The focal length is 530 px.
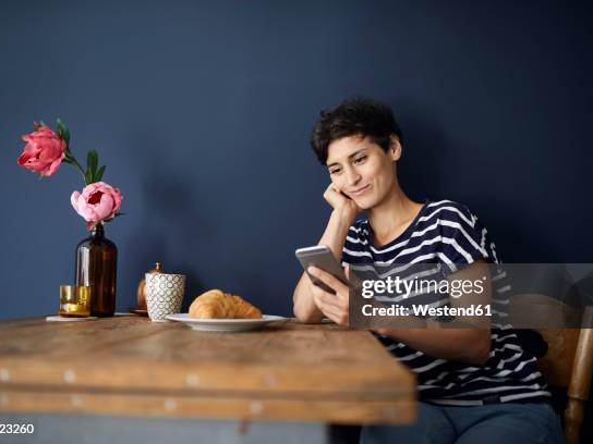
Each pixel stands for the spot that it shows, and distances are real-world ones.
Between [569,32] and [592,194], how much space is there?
543 millimetres

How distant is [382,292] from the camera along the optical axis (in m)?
1.36

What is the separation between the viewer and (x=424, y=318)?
3.77ft

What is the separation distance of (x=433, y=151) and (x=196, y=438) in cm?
134

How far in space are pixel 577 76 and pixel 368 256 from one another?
0.97 m

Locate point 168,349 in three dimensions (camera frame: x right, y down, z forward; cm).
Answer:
(-19, 19, 78)

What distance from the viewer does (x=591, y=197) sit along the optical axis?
1726 mm

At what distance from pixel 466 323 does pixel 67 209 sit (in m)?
1.36

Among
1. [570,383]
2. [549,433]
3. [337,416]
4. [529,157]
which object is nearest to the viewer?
[337,416]

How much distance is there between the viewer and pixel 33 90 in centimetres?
185

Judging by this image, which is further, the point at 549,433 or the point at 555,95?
the point at 555,95

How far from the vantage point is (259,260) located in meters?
1.75

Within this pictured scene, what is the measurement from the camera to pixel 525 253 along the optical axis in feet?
5.62

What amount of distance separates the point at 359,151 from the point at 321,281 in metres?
0.48

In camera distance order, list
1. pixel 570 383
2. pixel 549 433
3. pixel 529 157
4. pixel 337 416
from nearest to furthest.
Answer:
pixel 337 416 < pixel 549 433 < pixel 570 383 < pixel 529 157

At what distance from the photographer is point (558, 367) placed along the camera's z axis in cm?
143

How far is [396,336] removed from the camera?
41.6 inches

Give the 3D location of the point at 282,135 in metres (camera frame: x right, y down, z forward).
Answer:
(-0.05, -0.29, 1.78)

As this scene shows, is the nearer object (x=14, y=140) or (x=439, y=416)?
(x=439, y=416)

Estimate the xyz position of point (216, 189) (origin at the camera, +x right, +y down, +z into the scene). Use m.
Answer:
(-0.27, -0.11, 1.78)

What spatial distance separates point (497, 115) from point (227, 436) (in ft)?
4.82

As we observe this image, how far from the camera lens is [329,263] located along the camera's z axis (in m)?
1.08

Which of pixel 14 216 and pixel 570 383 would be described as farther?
pixel 14 216
